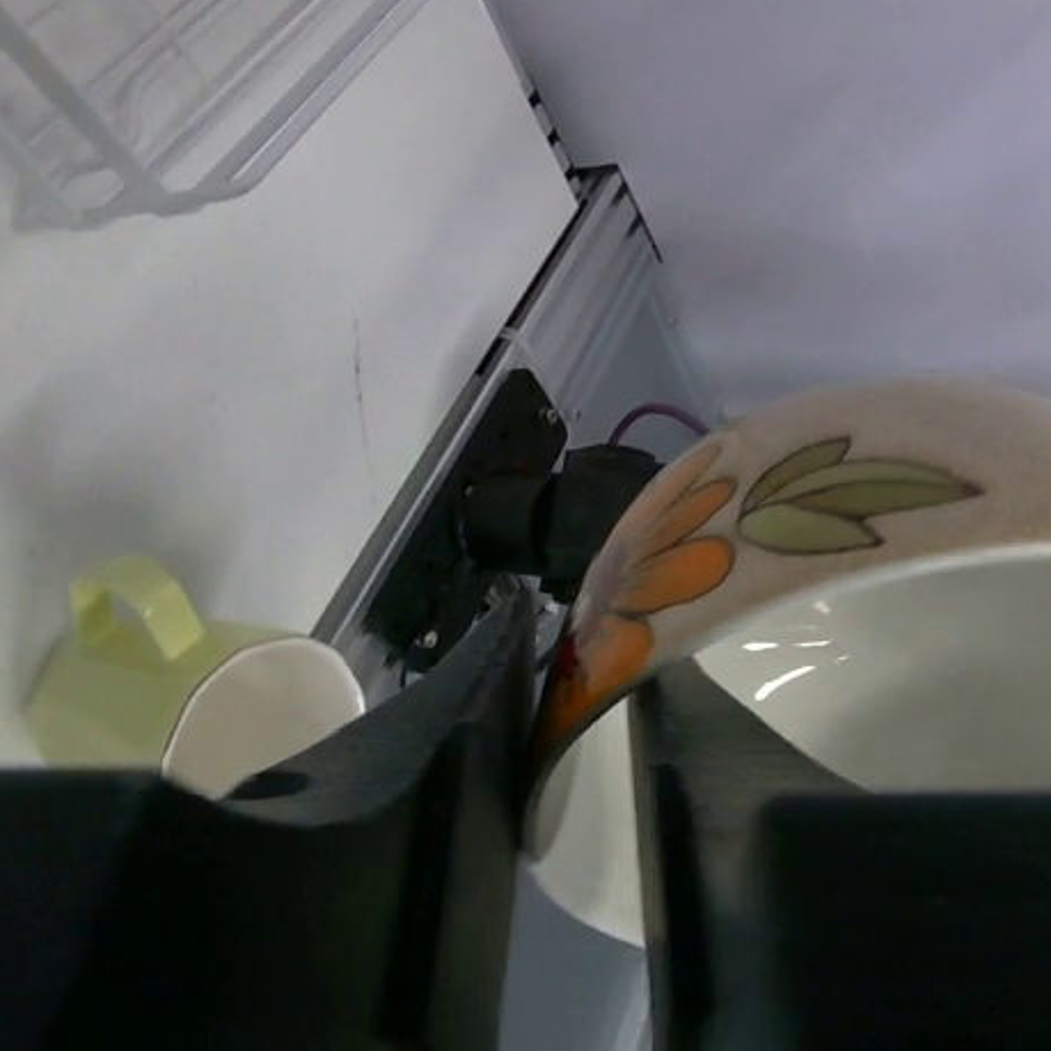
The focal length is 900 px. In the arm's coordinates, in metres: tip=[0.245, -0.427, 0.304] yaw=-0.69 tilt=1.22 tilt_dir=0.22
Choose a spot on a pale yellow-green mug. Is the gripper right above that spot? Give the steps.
Pale yellow-green mug: at (106, 706)
Spot straight below the gripper: left of the image
Gap right in the image: about 0.043 m
Gap up in the image: about -0.059 m
Image right, in the arm's axes = (cos(yaw), sin(yaw)) = (cos(-0.69), sin(-0.69)) = (0.771, -0.637)
Image up, in the arm's axes = (-sin(yaw), cos(yaw)) = (0.637, 0.771)
Move = gap right * image right + gap up * image up = 0.043 * (0.771, -0.637) + (-0.059) * (0.637, 0.771) = (-0.004, -0.073) m
Target = tip + move = (0.245, -0.427) + (-0.004, -0.073) = (0.241, -0.500) m
Distance to move = sqrt((-0.004)^2 + (-0.073)^2) = 0.073 m
Lined up (within 0.02 m)? 0.073 >= 0.02, so no
